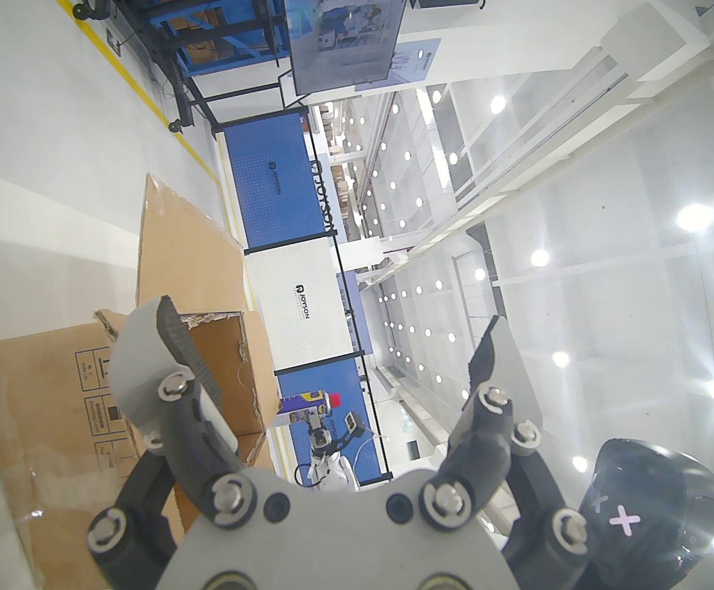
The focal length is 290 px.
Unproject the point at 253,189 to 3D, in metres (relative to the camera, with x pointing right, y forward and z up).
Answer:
(-1.164, 3.190, 1.182)

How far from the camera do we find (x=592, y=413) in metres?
4.283

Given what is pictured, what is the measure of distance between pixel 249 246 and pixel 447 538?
3.422 meters

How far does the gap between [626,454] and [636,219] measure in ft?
17.128

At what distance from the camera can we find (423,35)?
2.715m

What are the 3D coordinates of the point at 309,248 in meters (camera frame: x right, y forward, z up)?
(-0.537, 3.225, 0.517)

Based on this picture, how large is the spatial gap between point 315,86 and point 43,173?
82.75 inches

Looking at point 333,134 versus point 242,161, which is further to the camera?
point 333,134

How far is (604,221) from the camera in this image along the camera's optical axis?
13.496 ft

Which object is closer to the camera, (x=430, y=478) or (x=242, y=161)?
(x=430, y=478)

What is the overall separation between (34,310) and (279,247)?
3040mm

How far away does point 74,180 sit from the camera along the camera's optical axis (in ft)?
3.474

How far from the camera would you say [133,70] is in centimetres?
169.3

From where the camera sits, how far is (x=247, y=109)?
9.980 feet

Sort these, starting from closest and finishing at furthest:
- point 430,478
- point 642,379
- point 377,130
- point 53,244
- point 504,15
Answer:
point 430,478 → point 53,244 → point 504,15 → point 642,379 → point 377,130

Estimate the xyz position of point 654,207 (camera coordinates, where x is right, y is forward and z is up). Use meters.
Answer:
(4.225, 4.019, 1.245)

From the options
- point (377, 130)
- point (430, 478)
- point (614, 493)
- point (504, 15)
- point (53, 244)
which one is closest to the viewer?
point (430, 478)

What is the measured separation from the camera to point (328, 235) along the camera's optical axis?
3236 millimetres

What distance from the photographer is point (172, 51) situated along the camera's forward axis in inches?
76.69

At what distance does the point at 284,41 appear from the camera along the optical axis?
221.0cm

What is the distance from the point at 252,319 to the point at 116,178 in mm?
1436

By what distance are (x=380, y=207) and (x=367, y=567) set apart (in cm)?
722.8

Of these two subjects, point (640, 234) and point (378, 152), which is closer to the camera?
point (640, 234)
